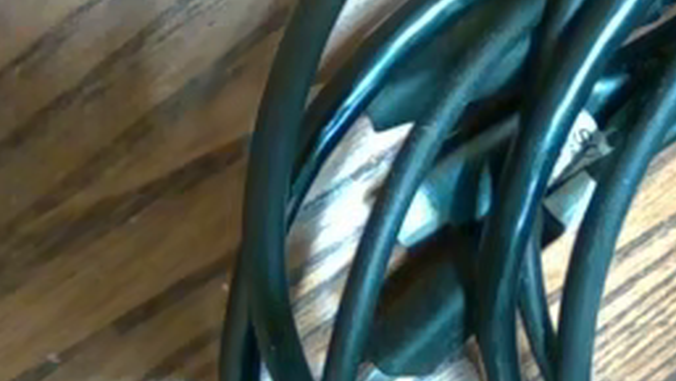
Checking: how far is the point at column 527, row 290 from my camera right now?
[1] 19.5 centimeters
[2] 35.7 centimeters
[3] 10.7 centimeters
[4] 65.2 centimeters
3
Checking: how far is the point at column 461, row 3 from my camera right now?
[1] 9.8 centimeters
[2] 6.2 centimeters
1
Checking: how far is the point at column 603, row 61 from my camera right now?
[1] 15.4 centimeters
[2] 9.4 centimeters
2
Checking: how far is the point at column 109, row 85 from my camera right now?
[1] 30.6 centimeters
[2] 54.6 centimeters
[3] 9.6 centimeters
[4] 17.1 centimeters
3
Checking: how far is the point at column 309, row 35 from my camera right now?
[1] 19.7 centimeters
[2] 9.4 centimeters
2
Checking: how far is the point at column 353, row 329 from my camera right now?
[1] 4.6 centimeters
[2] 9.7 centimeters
2
